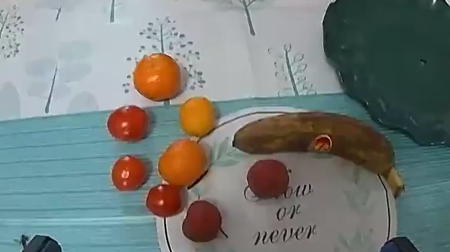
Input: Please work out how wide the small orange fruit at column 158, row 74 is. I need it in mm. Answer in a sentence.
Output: Side to side, the width of the small orange fruit at column 158, row 74 is about 47 millimeters.
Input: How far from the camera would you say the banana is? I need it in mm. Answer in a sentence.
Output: The banana is at a depth of 311 millimeters.
